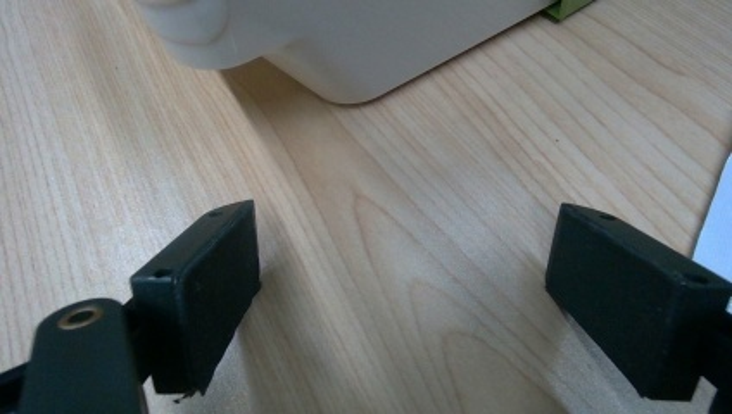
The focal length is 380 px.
* **real distance the tray located at x=363, y=52 to the spot at pixel x=277, y=338:** 82 mm
* **real distance the spot at pixel x=605, y=128 to the spot at pixel x=73, y=61:** 195 mm
* **real distance the spot at pixel x=625, y=154 to the spot at pixel x=575, y=214:** 60 mm
* **real distance the spot at pixel x=525, y=226 to the spot at pixel x=126, y=285:** 112 mm
* **closer: the spot at pixel x=73, y=61 or the tray located at x=363, y=52:** the tray located at x=363, y=52
* **the spot at pixel x=525, y=226 camera range:** 108 mm
* **the spot at pixel x=575, y=214 range from camera:** 80 mm
